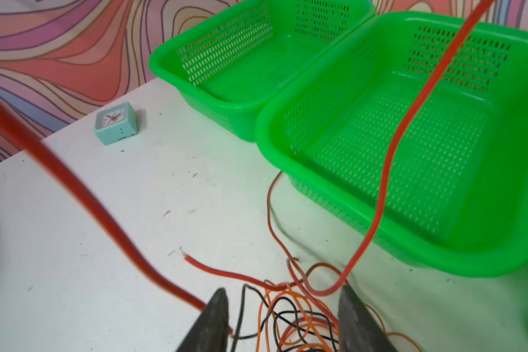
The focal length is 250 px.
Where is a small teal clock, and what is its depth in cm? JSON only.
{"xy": [115, 122], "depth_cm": 42.6}
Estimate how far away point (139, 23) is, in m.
0.556
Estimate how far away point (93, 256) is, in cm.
31.0
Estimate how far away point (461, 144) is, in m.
0.350
